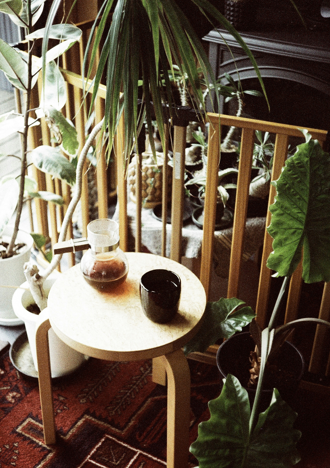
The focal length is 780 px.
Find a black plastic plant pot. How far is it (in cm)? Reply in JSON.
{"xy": [272, 376], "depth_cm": 171.8}
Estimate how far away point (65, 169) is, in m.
1.89
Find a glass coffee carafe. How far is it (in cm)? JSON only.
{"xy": [104, 256], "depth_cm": 161.3}
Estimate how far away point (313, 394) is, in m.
1.93
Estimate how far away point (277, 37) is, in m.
2.25
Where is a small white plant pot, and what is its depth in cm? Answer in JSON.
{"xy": [56, 345], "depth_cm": 190.8}
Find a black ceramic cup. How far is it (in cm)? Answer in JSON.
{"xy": [160, 295], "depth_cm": 151.4}
